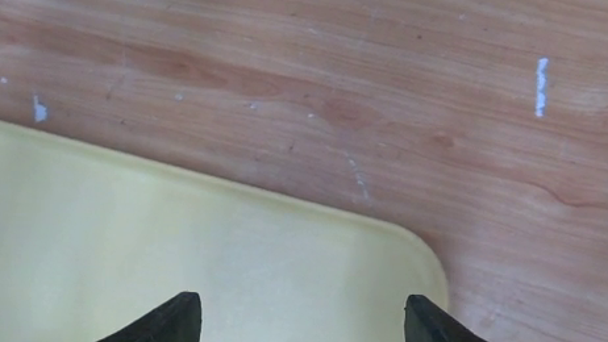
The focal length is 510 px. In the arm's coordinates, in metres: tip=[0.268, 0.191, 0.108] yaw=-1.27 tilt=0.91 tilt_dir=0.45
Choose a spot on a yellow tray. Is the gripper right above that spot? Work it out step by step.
Yellow tray: at (46, 238)
Spot straight below the gripper: (345, 288)
Gap right in the image ≈ -0.160 m
Gap up in the image ≈ 0.024 m
Image right, in the arm's axes = (cos(yaw), sin(yaw)) = (cos(-1.27), sin(-1.27)) = (0.296, -0.955)
Image up, in the arm's axes = (-sin(yaw), cos(yaw)) = (0.955, 0.296)
Move = gap right · image right + gap up · image up = -0.160 · (0.296, -0.955) + 0.024 · (0.955, 0.296) = (-0.024, 0.160) m
Goal = tip + move = (0.268, 0.191) + (-0.024, 0.160) = (0.244, 0.351) m
Distance to move = √((-0.024)² + 0.160²) = 0.162 m
Lined up (within 0.02 m)? 0.162 ≥ 0.02, so no
